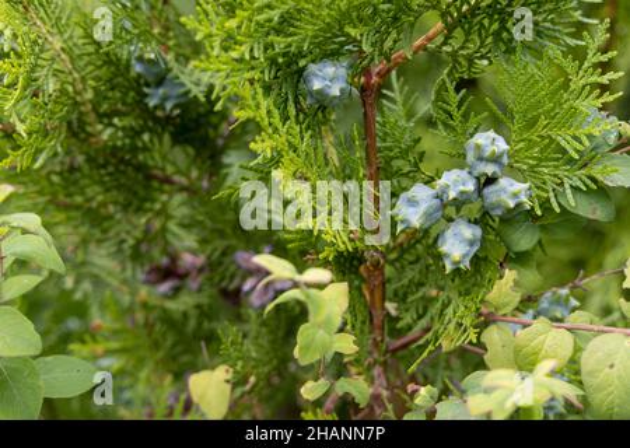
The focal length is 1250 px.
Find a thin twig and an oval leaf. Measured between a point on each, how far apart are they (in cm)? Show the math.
Thin twig: at (373, 175), depth ~ 46.8 cm
Oval leaf: at (65, 375), depth ~ 45.6 cm
Offset in the image plane ~ 13.5 cm
Depth offset = 46.8 - 45.6 = 1.2 cm
Total distance = sqrt(offset in the image plane**2 + depth offset**2) = sqrt(13.5**2 + 1.2**2) = 13.6 cm
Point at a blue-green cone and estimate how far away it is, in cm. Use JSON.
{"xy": [459, 244], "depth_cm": 45.4}
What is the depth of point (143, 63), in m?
0.565
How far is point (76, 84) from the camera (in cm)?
54.3
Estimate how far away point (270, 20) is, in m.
0.438
